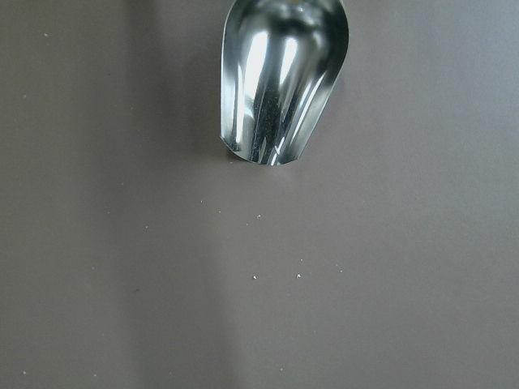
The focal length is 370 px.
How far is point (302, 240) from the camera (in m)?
0.337
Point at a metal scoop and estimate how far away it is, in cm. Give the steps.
Pixel: (285, 46)
Endpoints: (221, 81), (334, 83)
Apparent span = sqrt((334 - 221)^2 + (83 - 81)^2) = 113 px
Actual span ≈ 9.3 cm
Distance = focal length * actual span / apparent span = 370 * 9.3 / 113 = 30.5 cm
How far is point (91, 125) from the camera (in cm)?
33.5
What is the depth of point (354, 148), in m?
0.332
